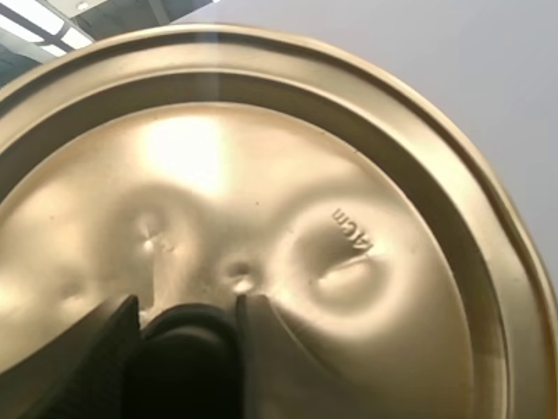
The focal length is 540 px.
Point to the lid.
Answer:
[210,170]

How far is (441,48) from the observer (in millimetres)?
219

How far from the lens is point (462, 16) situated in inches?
8.66

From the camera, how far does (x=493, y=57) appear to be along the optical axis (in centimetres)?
21.8

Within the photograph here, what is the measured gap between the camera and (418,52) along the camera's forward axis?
219mm

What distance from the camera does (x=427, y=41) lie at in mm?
219

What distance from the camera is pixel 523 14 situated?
219 millimetres
